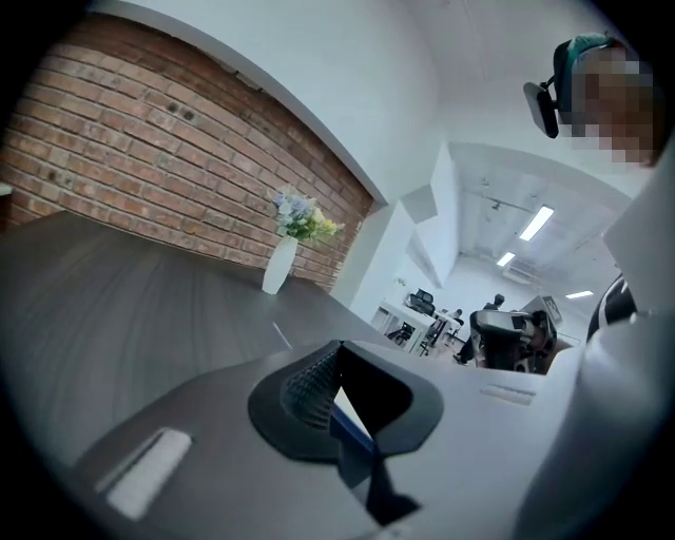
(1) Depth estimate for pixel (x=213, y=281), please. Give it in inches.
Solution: 15.1 inches
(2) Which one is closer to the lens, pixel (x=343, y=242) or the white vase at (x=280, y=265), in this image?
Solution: the white vase at (x=280, y=265)
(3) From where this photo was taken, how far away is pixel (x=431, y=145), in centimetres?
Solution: 83.8 centimetres
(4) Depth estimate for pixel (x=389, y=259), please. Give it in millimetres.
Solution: 1111 millimetres
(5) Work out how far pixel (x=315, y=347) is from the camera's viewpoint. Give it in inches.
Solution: 3.6 inches
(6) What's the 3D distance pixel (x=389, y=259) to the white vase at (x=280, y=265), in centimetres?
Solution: 82.7 centimetres
